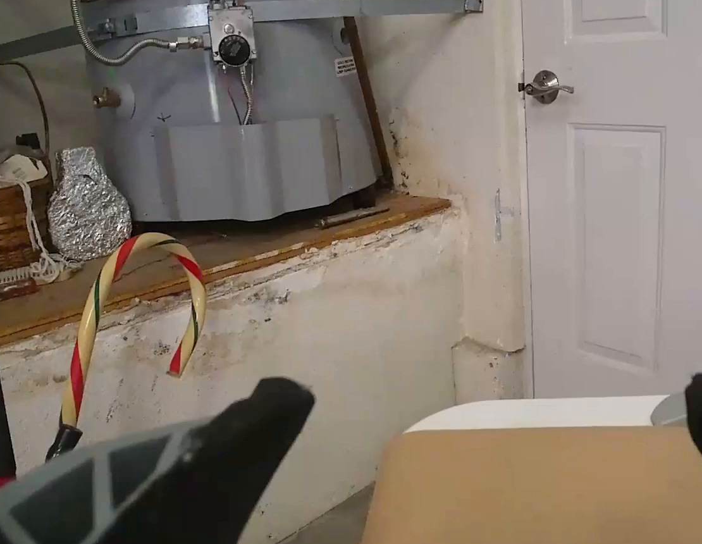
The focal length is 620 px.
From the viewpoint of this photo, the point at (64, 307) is 100.5 cm away.
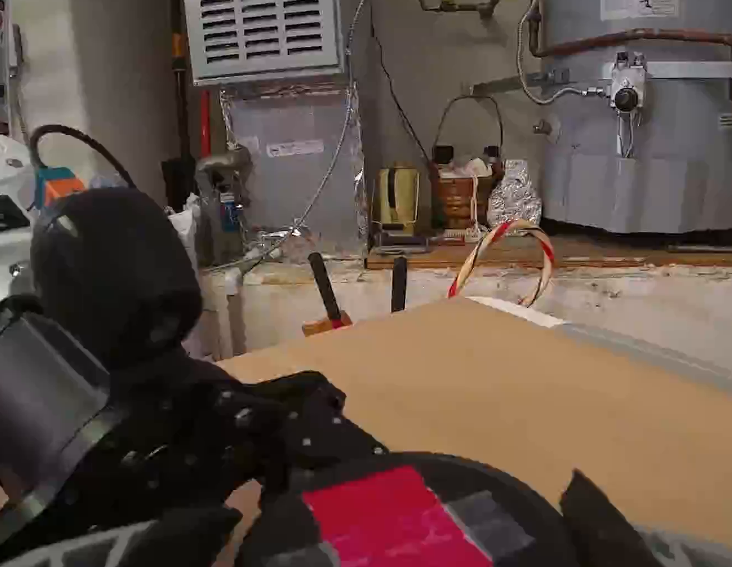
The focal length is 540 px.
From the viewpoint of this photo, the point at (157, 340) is 14.2 cm away.
